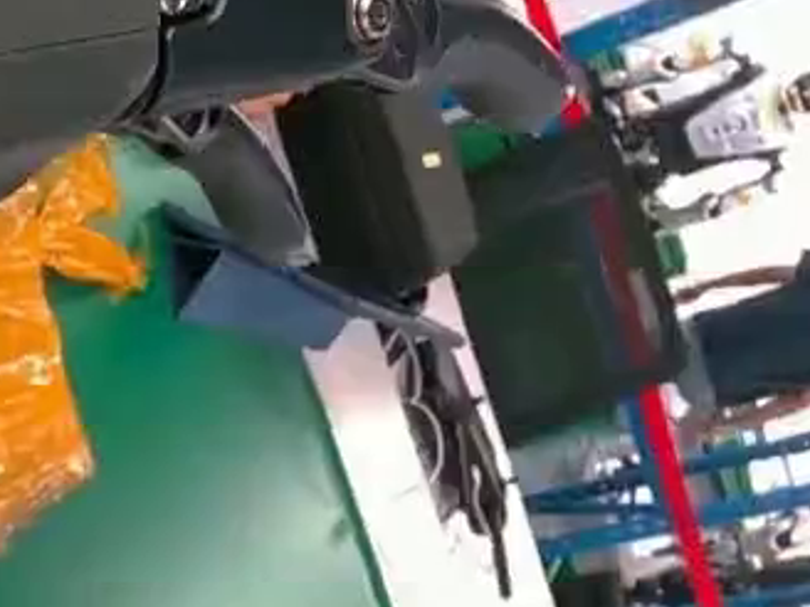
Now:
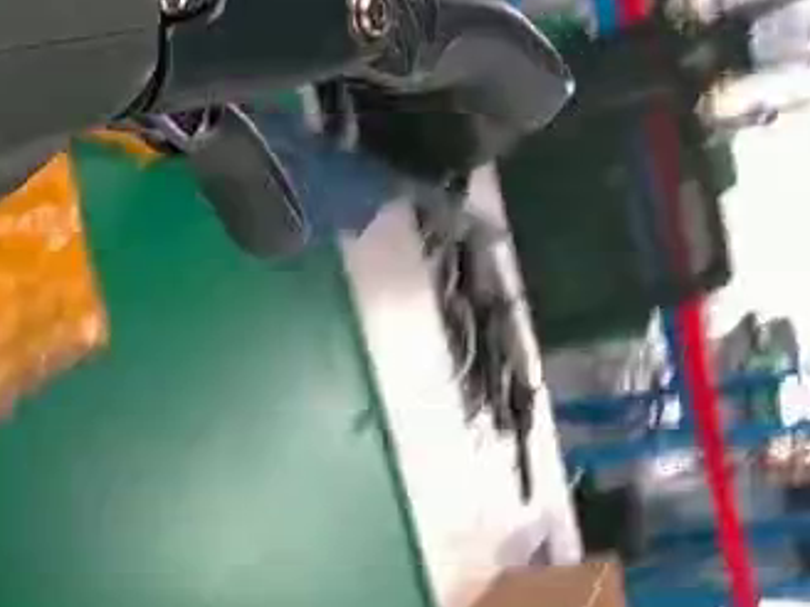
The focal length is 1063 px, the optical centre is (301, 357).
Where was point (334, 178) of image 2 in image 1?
[299, 298]
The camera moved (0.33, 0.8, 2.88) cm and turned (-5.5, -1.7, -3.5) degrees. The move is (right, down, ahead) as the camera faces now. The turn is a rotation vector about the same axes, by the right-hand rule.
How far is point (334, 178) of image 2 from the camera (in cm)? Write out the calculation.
In image 1: (299, 298)
Lens distortion: small
Without the rotation = (299, 298) rotated by (5.5, 1.7, 3.5) degrees = (337, 196)
Disparity in y = 196 - 178 = 18 px
Pixels from centre = 196 - 357 = -161 px
Depth = (focal length * move down - pixels from centre * move ahead) / disparity = (1063 * 0.8 - (-161) * 2.88) / 18 = (850.4 - (-463.68)) / 18 = 1314.08 / 18 = 73.0 cm
